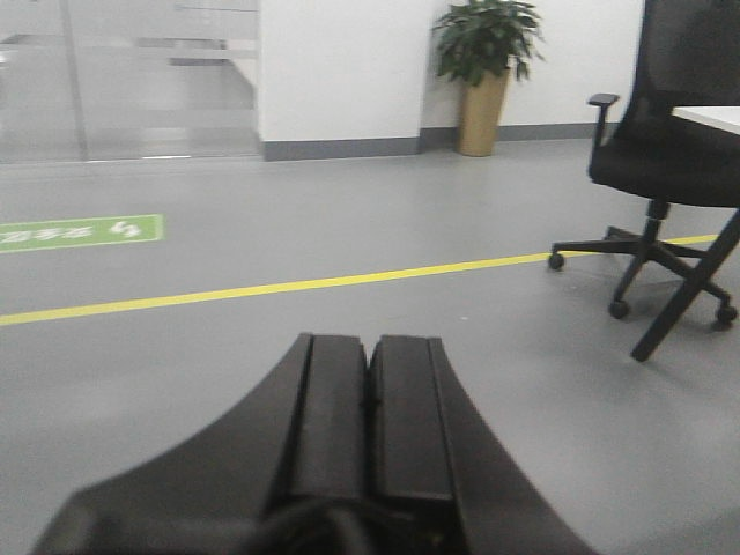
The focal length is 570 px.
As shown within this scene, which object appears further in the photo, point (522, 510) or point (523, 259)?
point (523, 259)

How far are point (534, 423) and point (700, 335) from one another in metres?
0.785

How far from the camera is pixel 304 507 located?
3.13 inches

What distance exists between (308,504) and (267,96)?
10.459 ft

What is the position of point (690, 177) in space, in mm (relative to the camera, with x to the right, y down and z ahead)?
(1002, -224, 1744)

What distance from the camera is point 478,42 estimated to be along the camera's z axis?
319.5 cm

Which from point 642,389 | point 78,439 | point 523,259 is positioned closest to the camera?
point 78,439

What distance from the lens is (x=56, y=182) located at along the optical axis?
2744 mm

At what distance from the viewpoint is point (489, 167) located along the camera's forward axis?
11.236ft

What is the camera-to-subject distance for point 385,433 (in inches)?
3.65

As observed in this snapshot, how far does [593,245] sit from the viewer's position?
218.1 cm

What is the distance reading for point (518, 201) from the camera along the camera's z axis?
2.882m

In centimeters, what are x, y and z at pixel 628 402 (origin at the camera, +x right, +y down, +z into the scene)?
(70.6, 39.6, 151.1)

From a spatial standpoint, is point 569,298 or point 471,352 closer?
point 471,352

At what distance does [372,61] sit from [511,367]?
214.7 cm

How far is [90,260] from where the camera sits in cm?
204.6

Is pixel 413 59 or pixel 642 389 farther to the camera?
pixel 413 59

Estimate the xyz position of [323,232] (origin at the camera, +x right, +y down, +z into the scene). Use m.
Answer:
(-0.147, -0.078, 2.386)

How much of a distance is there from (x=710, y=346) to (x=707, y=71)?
3.181 feet

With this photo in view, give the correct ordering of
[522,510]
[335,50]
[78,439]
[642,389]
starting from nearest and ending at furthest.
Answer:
[522,510] < [78,439] < [642,389] < [335,50]

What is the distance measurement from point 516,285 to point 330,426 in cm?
206.2

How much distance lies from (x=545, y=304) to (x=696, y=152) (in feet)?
2.341

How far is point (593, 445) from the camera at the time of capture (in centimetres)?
136.1
